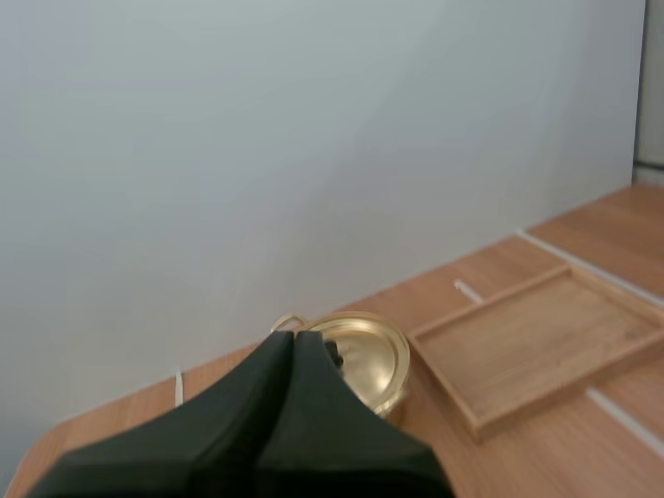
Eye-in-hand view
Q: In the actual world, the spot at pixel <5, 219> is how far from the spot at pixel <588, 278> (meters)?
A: about 0.726 m
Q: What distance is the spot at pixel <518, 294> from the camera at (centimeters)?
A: about 54.6 cm
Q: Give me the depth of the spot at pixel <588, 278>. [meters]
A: about 0.533 m
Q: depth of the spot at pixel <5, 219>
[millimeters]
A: about 462 mm
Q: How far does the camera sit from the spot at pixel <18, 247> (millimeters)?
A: about 478 mm
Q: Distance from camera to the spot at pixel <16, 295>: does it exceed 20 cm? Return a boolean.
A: true
